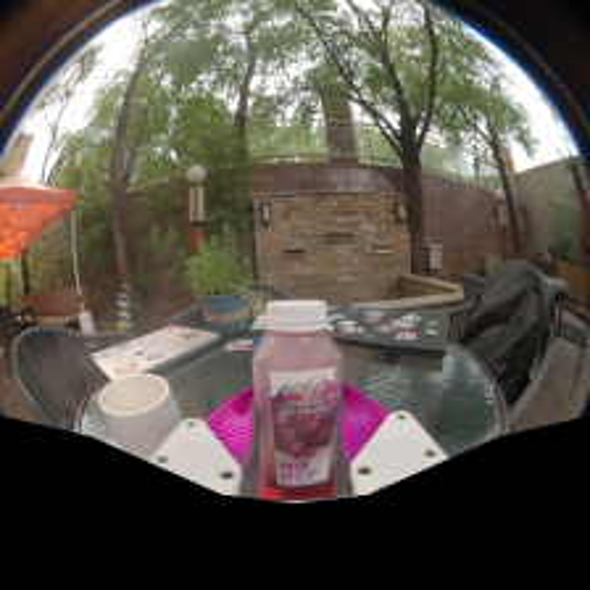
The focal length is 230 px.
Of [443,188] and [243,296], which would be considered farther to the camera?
[443,188]

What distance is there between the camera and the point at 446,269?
349.7 centimetres

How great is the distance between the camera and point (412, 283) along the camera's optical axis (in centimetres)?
289.6

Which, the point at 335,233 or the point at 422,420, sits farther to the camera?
the point at 335,233

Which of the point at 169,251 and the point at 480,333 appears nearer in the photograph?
the point at 480,333

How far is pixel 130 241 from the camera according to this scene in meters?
2.568

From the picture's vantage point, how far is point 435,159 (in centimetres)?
310.1

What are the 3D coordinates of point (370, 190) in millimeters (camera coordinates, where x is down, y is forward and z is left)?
(-1546, 3099, -1109)

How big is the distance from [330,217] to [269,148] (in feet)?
4.524

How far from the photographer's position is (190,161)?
8.002ft

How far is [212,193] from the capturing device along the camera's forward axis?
8.298 ft

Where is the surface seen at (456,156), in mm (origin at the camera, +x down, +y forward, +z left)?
(-2777, 3100, -3258)

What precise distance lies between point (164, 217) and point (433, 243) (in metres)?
4.168

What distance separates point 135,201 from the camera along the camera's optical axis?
2471mm

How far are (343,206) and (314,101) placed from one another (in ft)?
6.499

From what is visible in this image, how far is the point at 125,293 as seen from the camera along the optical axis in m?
2.499

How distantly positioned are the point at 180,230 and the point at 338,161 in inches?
96.38

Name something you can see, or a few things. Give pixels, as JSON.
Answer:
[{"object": "bottle", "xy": [298, 396]}, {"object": "white cup", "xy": [135, 409]}, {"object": "round glass worktop", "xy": [449, 391]}]
